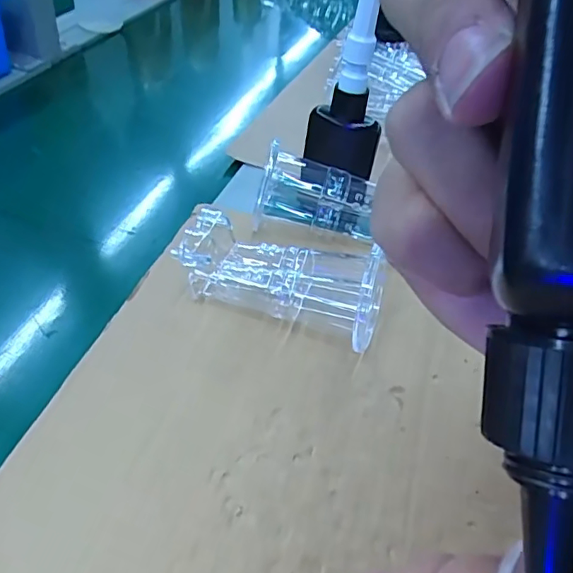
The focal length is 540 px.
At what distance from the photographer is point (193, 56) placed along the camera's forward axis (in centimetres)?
105.5

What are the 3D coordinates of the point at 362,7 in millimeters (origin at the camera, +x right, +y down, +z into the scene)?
(52, -190, 367)

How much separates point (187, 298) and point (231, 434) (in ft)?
0.353

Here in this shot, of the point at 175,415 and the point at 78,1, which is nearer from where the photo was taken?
the point at 175,415

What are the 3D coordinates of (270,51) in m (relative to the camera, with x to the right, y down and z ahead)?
(-0.038, -0.571, 1.305)

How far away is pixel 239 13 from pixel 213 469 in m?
1.196

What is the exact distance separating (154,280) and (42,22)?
43.9cm

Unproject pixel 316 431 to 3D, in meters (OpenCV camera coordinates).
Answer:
(0.017, 0.083, 0.311)

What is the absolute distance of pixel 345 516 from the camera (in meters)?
0.280

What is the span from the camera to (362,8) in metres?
0.368

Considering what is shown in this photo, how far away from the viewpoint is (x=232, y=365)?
0.347 meters

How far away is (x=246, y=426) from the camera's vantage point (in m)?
0.313

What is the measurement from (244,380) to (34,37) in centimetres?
52.7

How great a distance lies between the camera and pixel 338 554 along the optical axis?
0.267 meters

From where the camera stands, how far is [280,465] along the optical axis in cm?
29.6

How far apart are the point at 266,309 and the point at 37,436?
15.2 cm

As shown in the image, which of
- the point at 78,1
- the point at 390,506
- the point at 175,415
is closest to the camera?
the point at 390,506

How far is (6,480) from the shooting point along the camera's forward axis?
0.892 feet

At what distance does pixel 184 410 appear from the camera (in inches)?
12.50

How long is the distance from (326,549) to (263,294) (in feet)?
0.516

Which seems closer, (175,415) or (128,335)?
(175,415)

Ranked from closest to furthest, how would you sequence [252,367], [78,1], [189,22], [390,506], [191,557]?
[191,557]
[390,506]
[252,367]
[78,1]
[189,22]

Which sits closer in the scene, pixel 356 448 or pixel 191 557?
pixel 191 557
